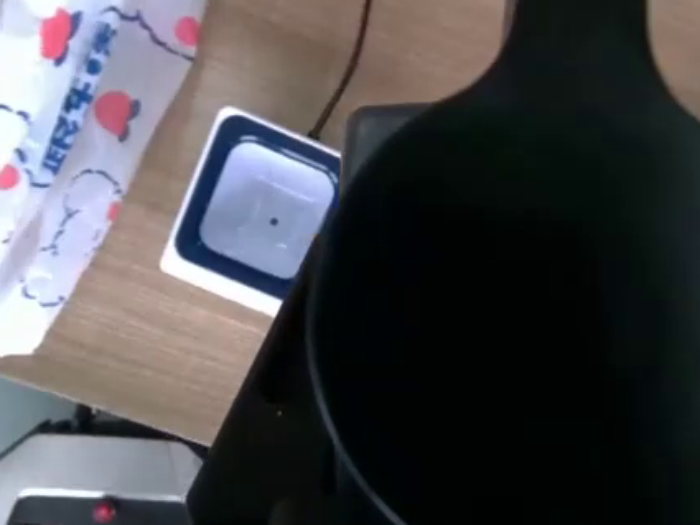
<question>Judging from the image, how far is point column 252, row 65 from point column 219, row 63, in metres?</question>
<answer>They're about 0.024 m apart.</answer>
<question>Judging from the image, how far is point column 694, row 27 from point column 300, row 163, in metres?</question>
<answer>They're about 0.365 m apart.</answer>
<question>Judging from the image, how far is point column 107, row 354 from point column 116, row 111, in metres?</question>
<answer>They're about 0.167 m apart.</answer>
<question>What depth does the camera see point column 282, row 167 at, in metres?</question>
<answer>Looks like 0.352 m.</answer>
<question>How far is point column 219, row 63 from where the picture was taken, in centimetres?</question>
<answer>I'd say 40.8 cm.</answer>
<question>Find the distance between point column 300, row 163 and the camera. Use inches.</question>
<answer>Maybe 13.9 in.</answer>
